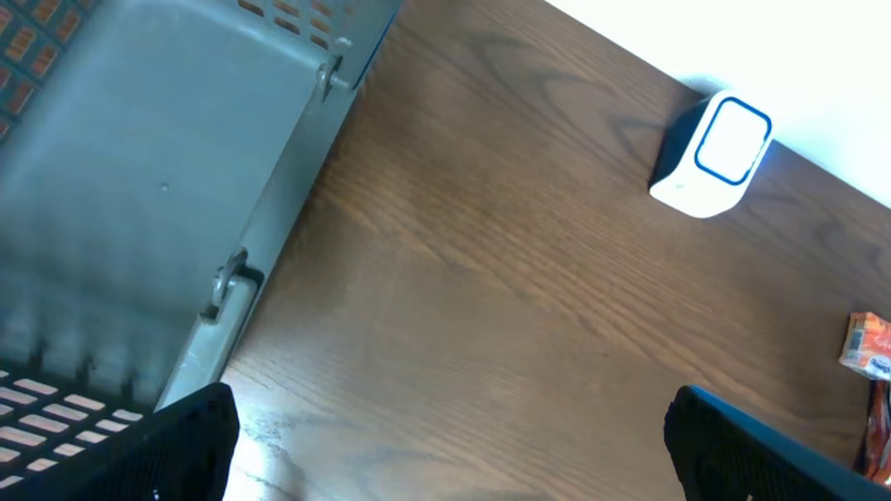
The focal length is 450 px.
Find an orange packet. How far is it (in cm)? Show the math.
Position in the image: (865, 356)
Endpoints: (865, 313), (865, 375)
Size in the image = 375 − 313 = 62 px
Physical size ≈ 7.8 cm
Distance from the camera = focal length × physical size ÷ size in the image = 450 × 7.8 ÷ 62 = 56.6 cm
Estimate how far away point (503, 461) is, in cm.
48.1
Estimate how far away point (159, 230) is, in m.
0.432
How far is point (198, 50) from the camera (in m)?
0.462
